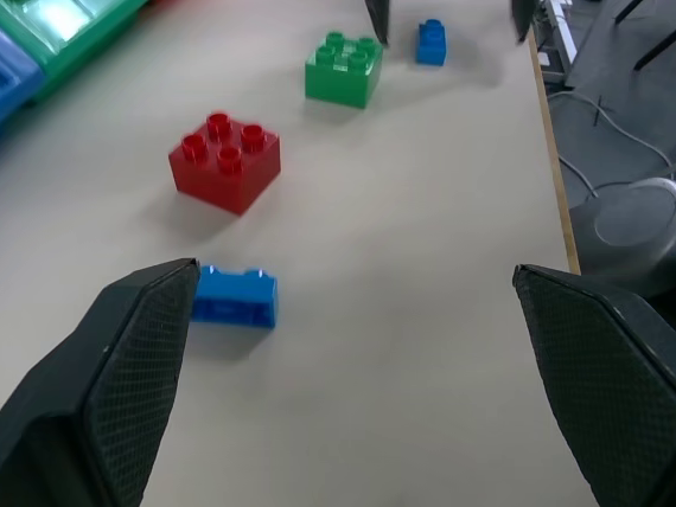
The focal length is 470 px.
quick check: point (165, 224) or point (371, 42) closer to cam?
Point (165, 224)

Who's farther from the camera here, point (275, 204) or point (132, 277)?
Point (275, 204)

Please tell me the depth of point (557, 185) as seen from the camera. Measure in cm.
Approximately 19.0 cm

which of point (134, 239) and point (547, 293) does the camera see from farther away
Point (134, 239)

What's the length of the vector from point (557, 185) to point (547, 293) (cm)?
Approximately 11.6 cm

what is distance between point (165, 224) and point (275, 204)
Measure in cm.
Approximately 4.3 cm

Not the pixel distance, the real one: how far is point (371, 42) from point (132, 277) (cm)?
Approximately 19.4 cm

